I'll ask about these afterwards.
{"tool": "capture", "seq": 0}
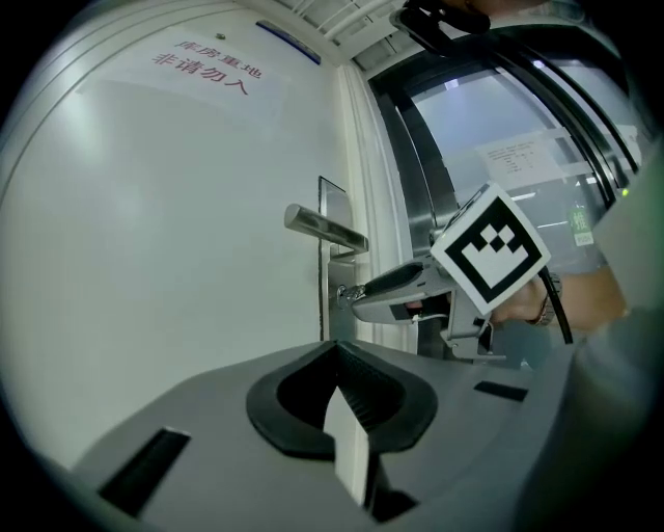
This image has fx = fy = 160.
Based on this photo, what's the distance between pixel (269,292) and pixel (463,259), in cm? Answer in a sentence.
The vector from pixel (269,292) to pixel (463,259) has a length of 17.4 centimeters.
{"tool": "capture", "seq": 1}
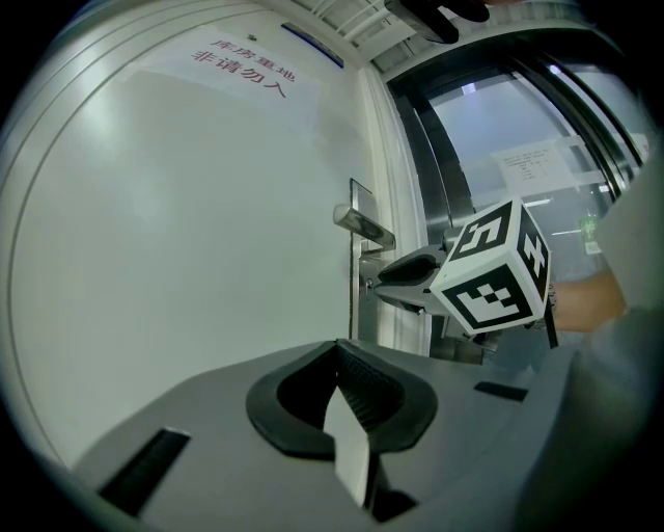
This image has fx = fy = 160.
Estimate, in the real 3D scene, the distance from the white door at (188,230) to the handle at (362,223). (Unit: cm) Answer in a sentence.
A straight line from the white door at (188,230) to the handle at (362,223) would be 16.8 centimeters long.
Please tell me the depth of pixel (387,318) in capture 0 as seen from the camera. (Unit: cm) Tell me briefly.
Pixel (387,318) in capture 0 is at a depth of 15.1 centimeters.
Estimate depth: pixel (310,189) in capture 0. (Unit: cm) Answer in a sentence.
Pixel (310,189) in capture 0 lies at roughly 22.5 centimeters from the camera.
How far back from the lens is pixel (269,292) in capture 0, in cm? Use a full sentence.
The camera's distance to pixel (269,292) in capture 0 comes out to 16.2 centimeters.
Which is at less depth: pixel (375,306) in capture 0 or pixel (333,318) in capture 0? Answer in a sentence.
Measured from the camera, the closer of pixel (375,306) in capture 0 and pixel (333,318) in capture 0 is pixel (375,306) in capture 0.
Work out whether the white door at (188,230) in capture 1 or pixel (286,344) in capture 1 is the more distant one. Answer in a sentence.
Of the pair the white door at (188,230) in capture 1 and pixel (286,344) in capture 1, the one farther out is pixel (286,344) in capture 1.
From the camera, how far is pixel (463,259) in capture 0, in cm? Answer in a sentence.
The distance from the camera to pixel (463,259) in capture 0 is 8.0 centimeters.
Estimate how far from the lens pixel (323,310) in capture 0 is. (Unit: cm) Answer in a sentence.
Relative to the camera, pixel (323,310) in capture 0 sits at a depth of 20.9 centimeters.
